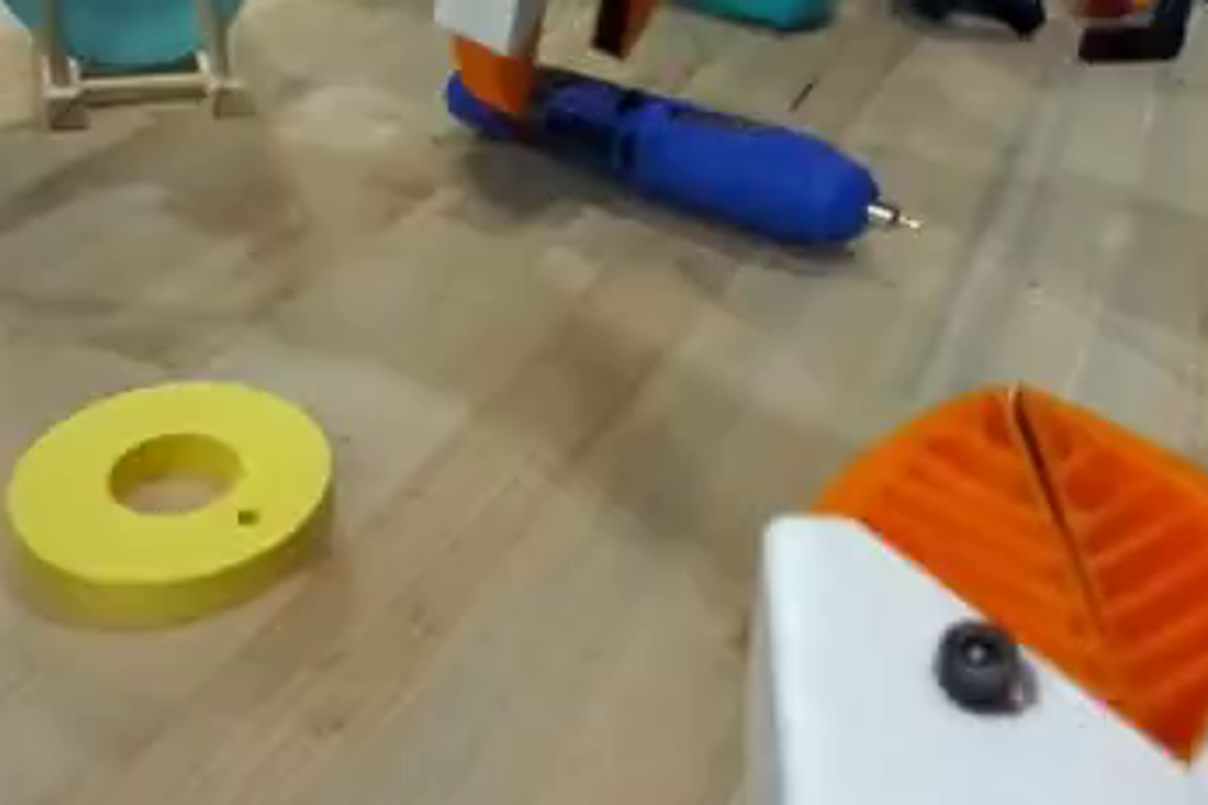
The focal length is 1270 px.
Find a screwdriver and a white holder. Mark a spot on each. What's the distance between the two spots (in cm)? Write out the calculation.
Screwdriver: pixel (751, 173), depth ≈ 53.9 cm
White holder: pixel (78, 85), depth ≈ 57.3 cm
Difference across the image ≈ 30.4 cm
Depth difference = 57.3 − 53.9 = 3.4 cm
Straight-line distance = √(difference across the image² + depth difference²) = √(30.4² + 3.4²) = 30.6 cm
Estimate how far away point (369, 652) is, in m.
0.352
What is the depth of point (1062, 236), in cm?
59.7
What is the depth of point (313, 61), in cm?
65.7
